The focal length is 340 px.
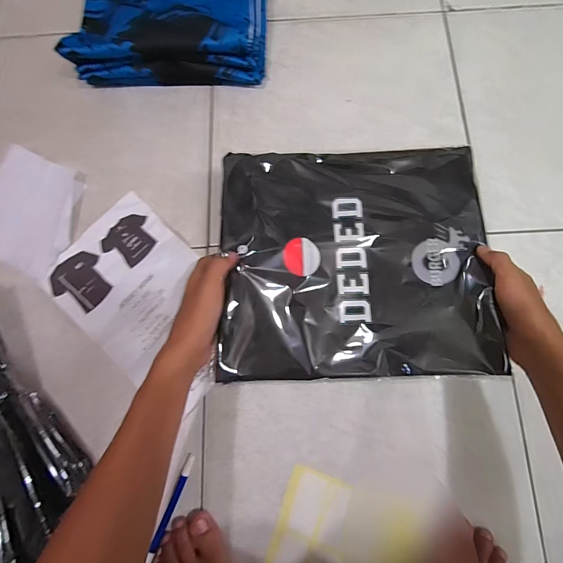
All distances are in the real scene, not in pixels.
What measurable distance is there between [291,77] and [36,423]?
0.595m

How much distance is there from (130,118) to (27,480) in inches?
19.61

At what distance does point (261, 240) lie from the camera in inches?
16.01

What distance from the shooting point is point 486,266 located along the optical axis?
0.379m

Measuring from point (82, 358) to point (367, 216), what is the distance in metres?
0.419

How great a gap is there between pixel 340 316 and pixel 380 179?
18.4 cm

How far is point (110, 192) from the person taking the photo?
1.723 feet

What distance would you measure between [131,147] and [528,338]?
59.1 cm

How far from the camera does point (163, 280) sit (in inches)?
19.39

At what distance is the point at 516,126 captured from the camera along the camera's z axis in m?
0.487

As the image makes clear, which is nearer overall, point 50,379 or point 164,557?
point 164,557

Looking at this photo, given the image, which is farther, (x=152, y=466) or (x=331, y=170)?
(x=331, y=170)

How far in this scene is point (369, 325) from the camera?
1.301 ft

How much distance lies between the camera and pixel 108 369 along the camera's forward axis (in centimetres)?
48.4

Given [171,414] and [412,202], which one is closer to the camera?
[171,414]

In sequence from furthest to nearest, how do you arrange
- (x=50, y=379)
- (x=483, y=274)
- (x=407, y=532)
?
(x=50, y=379)
(x=407, y=532)
(x=483, y=274)

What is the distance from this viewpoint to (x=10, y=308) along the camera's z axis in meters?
0.512

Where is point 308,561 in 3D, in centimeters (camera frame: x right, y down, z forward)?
(3.3, 31.5, 43.4)

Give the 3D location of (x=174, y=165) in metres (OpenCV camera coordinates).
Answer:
(-0.166, -0.184, 0.522)

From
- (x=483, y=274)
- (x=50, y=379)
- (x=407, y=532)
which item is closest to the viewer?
(x=483, y=274)

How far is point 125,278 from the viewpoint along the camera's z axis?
0.491 meters

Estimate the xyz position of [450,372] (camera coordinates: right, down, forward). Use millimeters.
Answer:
(187, 96, 381)

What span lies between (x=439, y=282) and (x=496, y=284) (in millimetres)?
58
